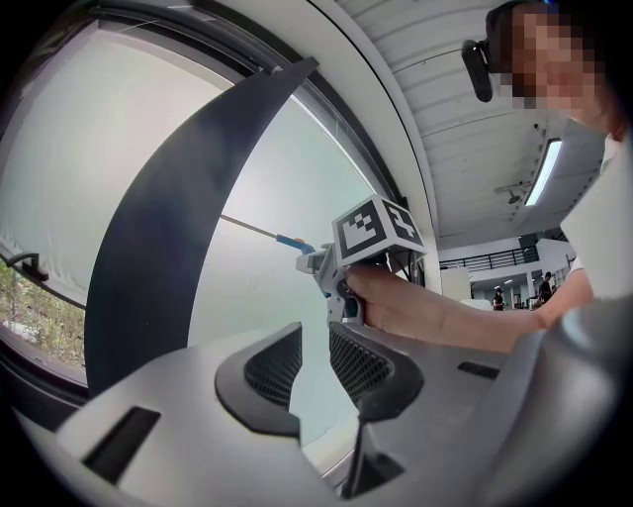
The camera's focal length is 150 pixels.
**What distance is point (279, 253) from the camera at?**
33.7 centimeters

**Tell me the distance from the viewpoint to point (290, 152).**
41.7 centimeters

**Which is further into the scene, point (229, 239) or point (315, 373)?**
point (315, 373)

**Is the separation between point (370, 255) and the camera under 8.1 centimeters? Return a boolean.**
false

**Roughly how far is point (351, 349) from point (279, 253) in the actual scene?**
28.4 centimeters

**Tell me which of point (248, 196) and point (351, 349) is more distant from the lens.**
point (248, 196)

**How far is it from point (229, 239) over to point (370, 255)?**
24.6 centimeters

